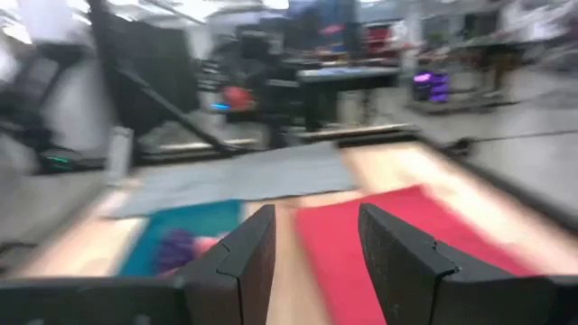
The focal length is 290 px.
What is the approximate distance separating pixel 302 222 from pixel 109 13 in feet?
1.997

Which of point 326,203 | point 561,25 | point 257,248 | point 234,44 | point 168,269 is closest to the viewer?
point 257,248

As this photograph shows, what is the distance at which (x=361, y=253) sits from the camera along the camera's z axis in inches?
13.91

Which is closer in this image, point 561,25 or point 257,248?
point 257,248

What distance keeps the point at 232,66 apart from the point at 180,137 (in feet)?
1.023

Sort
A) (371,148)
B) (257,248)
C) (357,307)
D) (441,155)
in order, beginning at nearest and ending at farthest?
(257,248) < (357,307) < (441,155) < (371,148)

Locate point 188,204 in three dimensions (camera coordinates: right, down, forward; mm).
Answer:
(-189, 75, 550)

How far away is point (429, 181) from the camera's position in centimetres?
50.4

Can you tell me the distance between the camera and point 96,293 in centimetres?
3.5

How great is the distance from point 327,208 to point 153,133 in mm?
515

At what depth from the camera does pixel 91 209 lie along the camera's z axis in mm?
594

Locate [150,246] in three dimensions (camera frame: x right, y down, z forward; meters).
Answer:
(-0.210, 0.123, 0.442)

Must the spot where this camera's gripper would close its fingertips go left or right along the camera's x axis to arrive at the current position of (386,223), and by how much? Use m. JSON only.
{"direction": "right", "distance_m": 0.018}

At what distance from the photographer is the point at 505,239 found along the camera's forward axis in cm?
34.2

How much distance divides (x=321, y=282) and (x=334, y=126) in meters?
0.568

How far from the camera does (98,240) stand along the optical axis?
18.78 inches

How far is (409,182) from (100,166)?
2.581ft

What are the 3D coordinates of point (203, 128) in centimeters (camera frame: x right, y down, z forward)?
(-21.9, -9.1, 75.0)

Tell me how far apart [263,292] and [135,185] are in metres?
0.690

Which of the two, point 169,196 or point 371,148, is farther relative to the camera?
point 371,148

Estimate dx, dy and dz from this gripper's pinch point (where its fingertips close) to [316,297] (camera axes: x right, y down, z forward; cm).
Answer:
(1.8, 12.1, 19.8)

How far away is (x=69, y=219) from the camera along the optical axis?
0.572 m

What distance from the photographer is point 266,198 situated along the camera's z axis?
1.745ft

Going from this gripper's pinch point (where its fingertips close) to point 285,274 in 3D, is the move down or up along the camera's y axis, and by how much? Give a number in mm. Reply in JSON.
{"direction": "down", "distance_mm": 111}

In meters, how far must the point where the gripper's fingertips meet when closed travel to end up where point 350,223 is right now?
0.322

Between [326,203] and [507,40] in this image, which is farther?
[507,40]

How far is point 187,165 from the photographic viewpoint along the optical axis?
0.756 m
